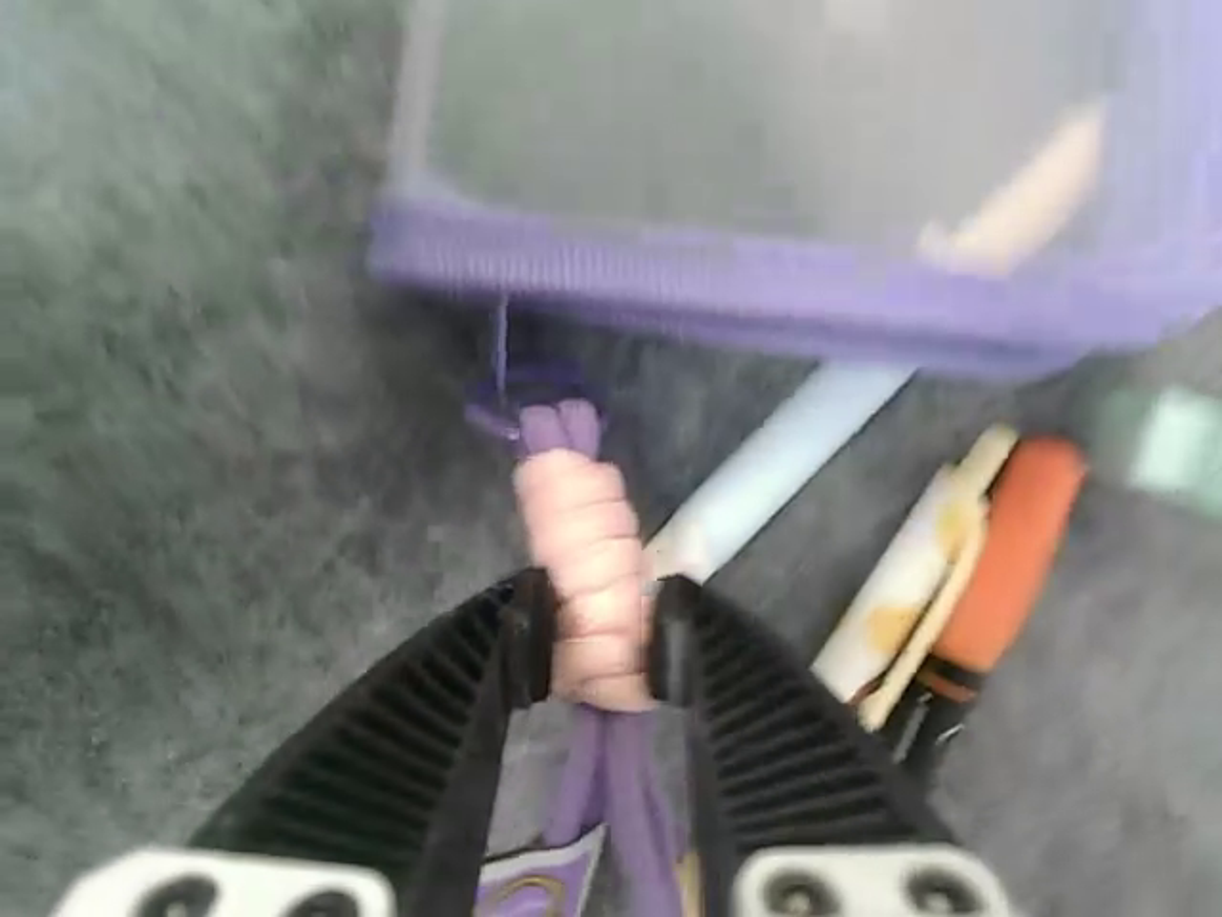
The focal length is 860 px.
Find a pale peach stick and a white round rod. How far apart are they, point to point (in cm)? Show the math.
Pale peach stick: pixel (1012, 191), depth ≈ 15.3 cm
White round rod: pixel (764, 480), depth ≈ 14.2 cm
Offset in the image plane ≈ 6.8 cm
Depth offset = 15.3 - 14.2 = 1.1 cm
Distance = sqrt(offset in the image plane^2 + depth offset^2) = sqrt(6.8^2 + 1.1^2) = 6.9 cm
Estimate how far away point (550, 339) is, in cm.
14.5
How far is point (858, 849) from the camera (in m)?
0.079
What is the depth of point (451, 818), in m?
0.089
